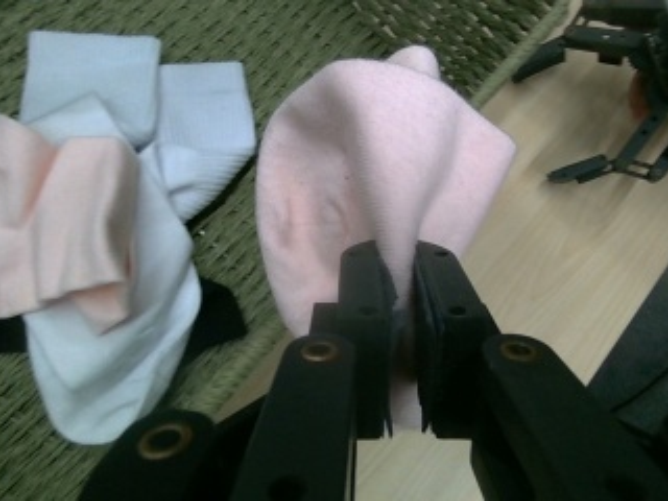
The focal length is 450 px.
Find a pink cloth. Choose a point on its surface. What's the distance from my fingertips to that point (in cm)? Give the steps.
Where the fingertips would meet: at (389, 280), depth: about 11.4 cm
Pink cloth: at (26, 203), depth: about 20.9 cm
Forward = object depth - fingertip depth = 20.9 - 11.4 = 9.5 cm
Right of the fingertips: about -16.1 cm
Down from the fingertips: about -2.9 cm
Distance = sqrt(forward^2 + right^2 + down^2) = sqrt(9.5^2 + (-16.1)^2 + (-2.9)^2) = 18.9 cm
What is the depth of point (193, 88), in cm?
27.0
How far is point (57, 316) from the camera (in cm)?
20.6
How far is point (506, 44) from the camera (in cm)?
25.4
